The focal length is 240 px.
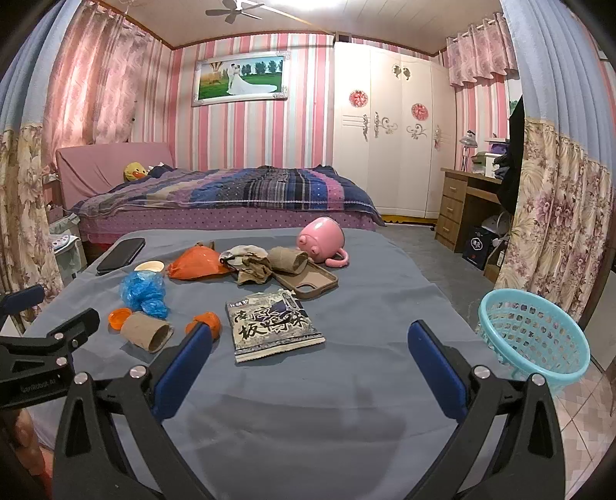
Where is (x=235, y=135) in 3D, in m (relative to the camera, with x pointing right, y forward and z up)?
(-0.971, 2.767, 1.548)

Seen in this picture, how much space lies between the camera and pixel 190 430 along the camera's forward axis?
0.137 metres

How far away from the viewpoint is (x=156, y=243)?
48.8 centimetres

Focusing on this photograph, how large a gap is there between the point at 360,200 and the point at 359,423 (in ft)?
3.722

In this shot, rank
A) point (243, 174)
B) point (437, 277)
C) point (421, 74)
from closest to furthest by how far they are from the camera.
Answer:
1. point (437, 277)
2. point (243, 174)
3. point (421, 74)

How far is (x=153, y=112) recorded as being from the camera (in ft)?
7.317

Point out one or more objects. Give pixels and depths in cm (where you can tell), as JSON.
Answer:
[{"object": "snack packet", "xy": [272, 325], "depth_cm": 25.0}, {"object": "bed", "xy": [231, 200], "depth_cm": 116.7}, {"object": "brown phone case", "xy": [308, 283], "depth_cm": 36.9}, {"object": "desk", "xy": [462, 208], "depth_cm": 172.1}, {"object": "tipped pink mug", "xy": [322, 239], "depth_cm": 42.1}, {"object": "turquoise basket", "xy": [533, 339]}]

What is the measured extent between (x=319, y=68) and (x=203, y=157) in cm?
198.6

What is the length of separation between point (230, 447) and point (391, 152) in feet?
9.036

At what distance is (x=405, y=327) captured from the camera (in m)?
0.274

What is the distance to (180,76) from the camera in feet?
7.564

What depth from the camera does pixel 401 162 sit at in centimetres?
241.2

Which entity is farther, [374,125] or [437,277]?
[374,125]

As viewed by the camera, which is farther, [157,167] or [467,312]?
[157,167]

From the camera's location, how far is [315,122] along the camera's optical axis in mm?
2760

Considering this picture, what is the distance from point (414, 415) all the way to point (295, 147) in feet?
10.247

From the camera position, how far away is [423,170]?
8.011 feet

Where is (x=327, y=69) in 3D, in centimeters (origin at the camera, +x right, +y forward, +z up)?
(24.7, 244.4, 242.0)
